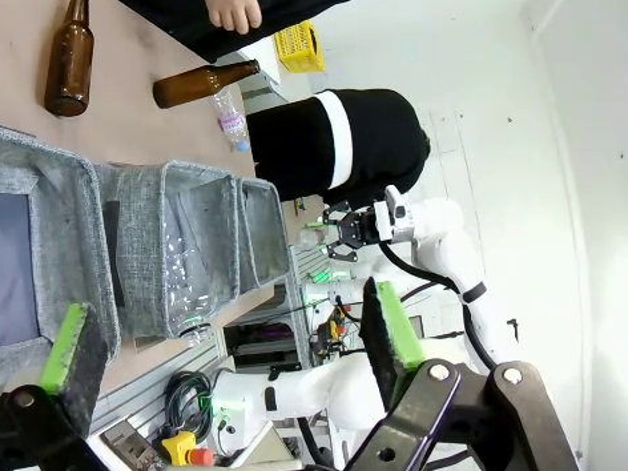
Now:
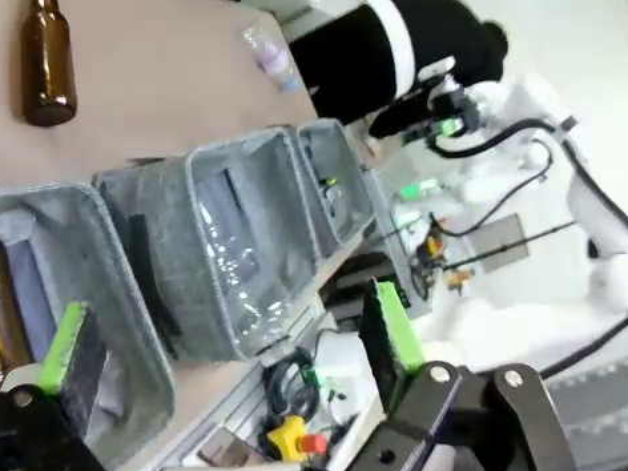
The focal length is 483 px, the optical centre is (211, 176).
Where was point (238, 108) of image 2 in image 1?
[195, 152]
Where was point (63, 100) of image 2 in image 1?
[79, 97]
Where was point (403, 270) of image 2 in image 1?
[303, 345]
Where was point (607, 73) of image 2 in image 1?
[534, 204]
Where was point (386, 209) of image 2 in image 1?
[298, 285]
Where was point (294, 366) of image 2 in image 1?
[193, 390]
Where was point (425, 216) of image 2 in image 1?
[332, 298]
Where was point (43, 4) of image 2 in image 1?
[77, 19]
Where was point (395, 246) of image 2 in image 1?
[299, 321]
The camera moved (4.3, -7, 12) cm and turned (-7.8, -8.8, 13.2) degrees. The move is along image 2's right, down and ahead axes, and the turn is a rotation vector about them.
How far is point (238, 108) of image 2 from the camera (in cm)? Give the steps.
Same point in image 1: (195, 152)
Lens distortion: small
Corrected for the turn = (195, 152) rotated by (7.8, 8.8, -13.2) degrees = (256, 81)
Shift in y = 81 - 108 = -27 px
Pixels from centre = 81 - 176 = -95 px
Depth = (focal length * move down - pixels from centre * move ahead) / shift = (483 * (-7) - (-95) * 12) / (-27) = (-3381 - (-1140)) / (-27) = -2241 / (-27) = 83.0 cm
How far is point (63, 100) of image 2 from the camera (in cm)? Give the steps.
Same point in image 1: (79, 97)
Lens distortion: small
Corrected for the turn = (79, 97) rotated by (7.8, 8.8, -13.2) degrees = (131, 56)
Shift in x = 131 - 63 = 68 px
Pixels from centre = 131 - 211 = -80 px
Depth = (focal length * move right - pixels from centre * move ahead) / shift = (483 * 4.3 - (-80) * 12) / 68 = (2076.9 - (-960)) / 68 = 3036.9 / 68 = 44.7 cm
